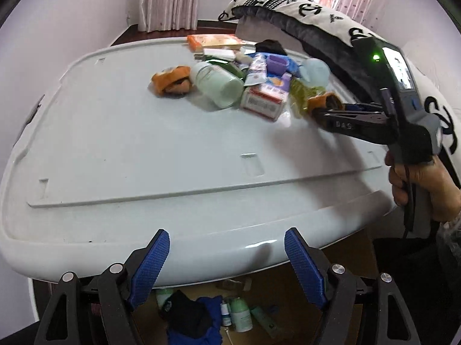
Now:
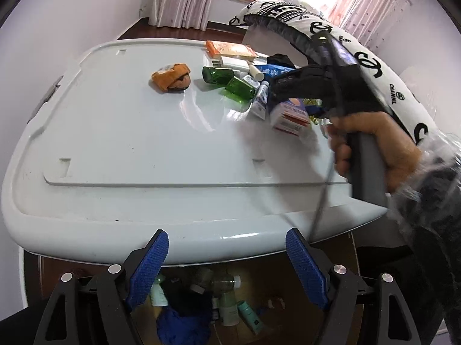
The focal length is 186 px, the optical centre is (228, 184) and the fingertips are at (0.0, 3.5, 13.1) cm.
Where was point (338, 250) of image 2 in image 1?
[353, 246]
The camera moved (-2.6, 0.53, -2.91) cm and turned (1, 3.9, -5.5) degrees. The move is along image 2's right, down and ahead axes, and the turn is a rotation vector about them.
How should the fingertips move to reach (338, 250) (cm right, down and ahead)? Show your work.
In image 1: (353, 246)
Lens distortion: too large to triangulate
Depth ≈ 27.8 cm
Right of the camera ≈ 20.0 cm
Down from the camera ≈ 11.9 cm
Offset = (right, down, depth) − fingertips = (20.0, 11.9, 27.8) − (0.0, 3.5, 13.1) = (20.0, 8.4, 14.7) cm
If I closed now, would that point be between the fingertips? no
